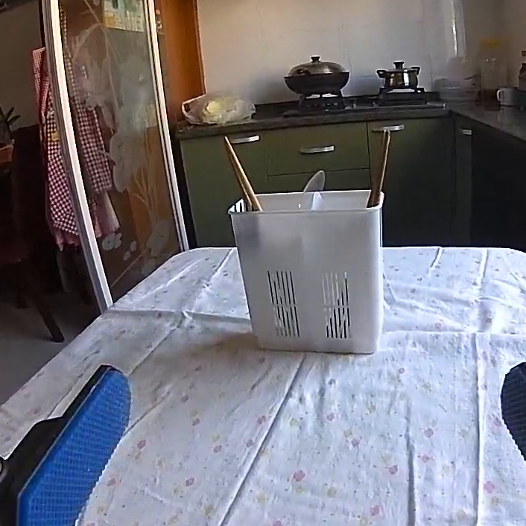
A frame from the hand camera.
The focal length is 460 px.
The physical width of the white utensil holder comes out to 13.8 cm.
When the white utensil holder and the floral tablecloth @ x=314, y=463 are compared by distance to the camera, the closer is the floral tablecloth.
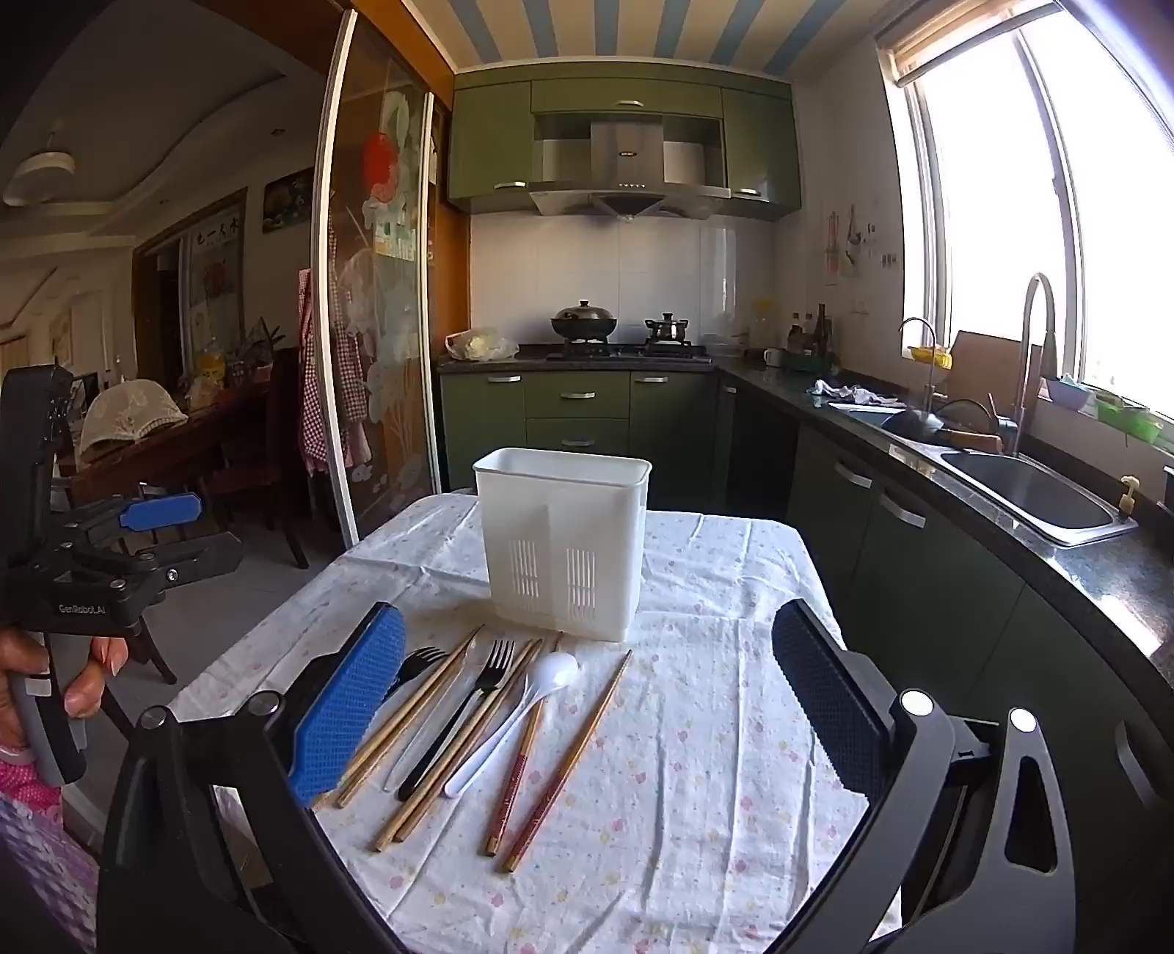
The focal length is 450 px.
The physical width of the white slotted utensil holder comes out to 14.0 cm.
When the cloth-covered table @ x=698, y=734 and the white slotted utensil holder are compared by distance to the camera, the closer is the cloth-covered table.
